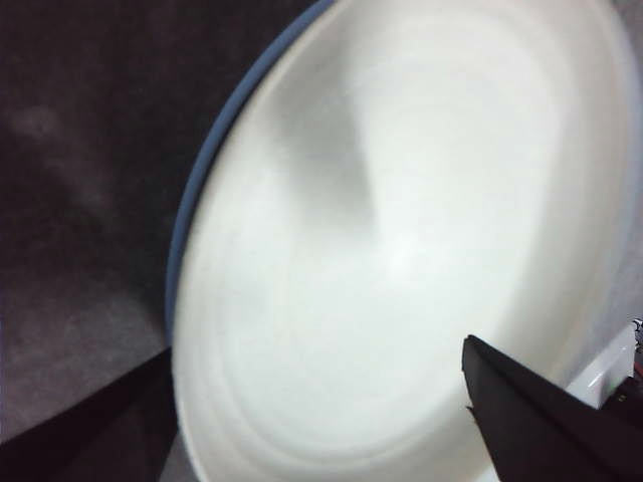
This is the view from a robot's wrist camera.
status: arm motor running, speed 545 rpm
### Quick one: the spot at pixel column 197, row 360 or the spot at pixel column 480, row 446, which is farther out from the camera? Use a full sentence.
Comparing the spot at pixel column 197, row 360 and the spot at pixel column 480, row 446, the more distant object is the spot at pixel column 480, row 446.

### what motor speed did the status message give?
the motor speed was 545 rpm.

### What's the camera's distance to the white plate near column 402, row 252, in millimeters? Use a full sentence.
Along the camera's viewing axis, the white plate near column 402, row 252 is 174 millimetres out.

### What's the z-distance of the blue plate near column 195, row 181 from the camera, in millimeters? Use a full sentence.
The range from the camera to the blue plate near column 195, row 181 is 134 millimetres.

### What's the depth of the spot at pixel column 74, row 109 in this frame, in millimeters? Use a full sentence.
Along the camera's viewing axis, the spot at pixel column 74, row 109 is 113 millimetres out.

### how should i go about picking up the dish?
grip the rim gently and keep it steady

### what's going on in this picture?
a close-up of a shiny white dish with a blue rim showing behind it, over a dark mottled surface, with dark gripper fingers at the bottom edge.

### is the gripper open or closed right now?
it looks open

